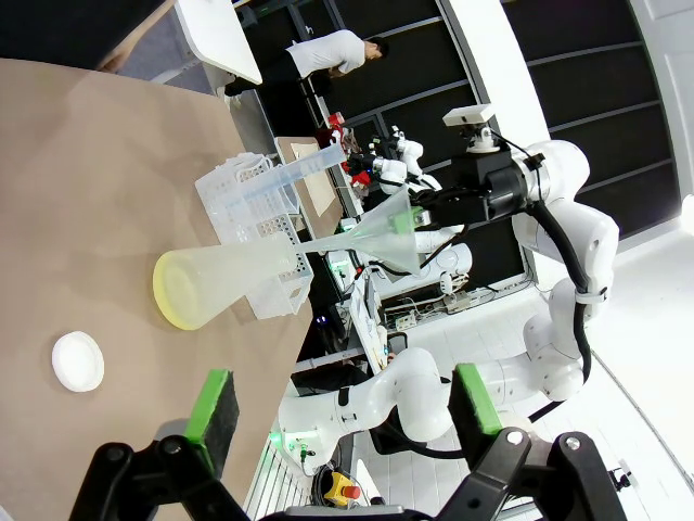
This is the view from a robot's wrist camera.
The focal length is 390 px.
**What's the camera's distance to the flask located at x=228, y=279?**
43.3 centimetres

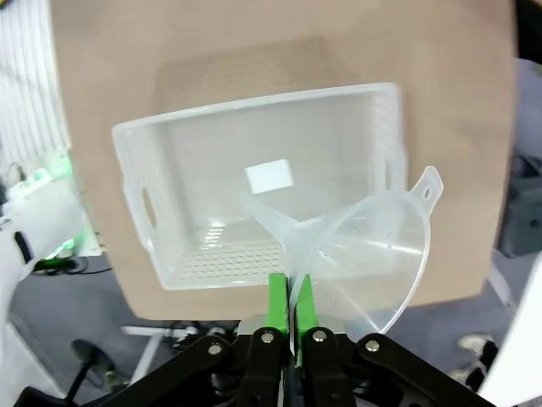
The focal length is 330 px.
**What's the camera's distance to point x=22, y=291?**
187.4 centimetres

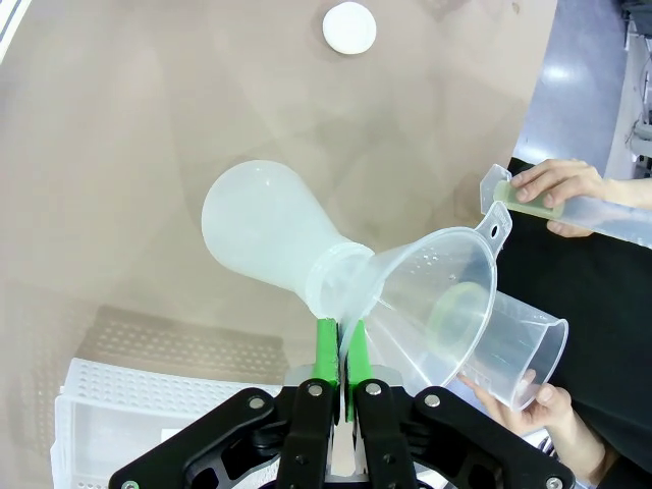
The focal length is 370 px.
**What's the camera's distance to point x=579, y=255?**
41.4 centimetres

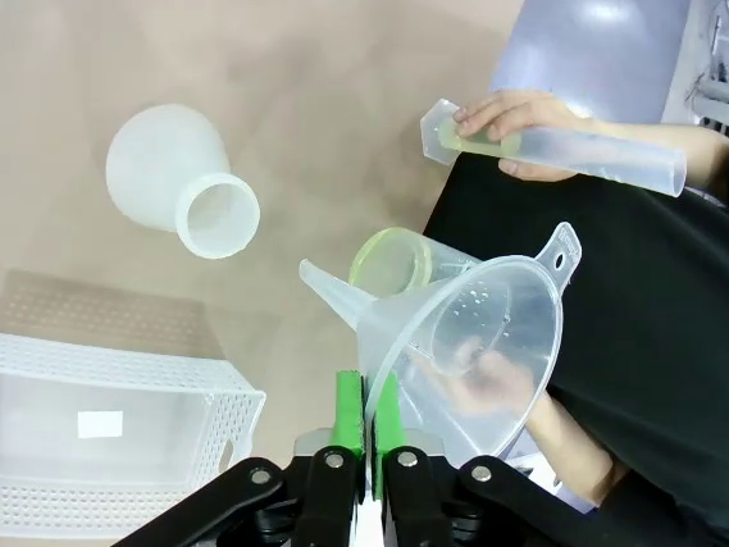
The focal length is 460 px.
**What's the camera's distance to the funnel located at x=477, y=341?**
17.9 centimetres

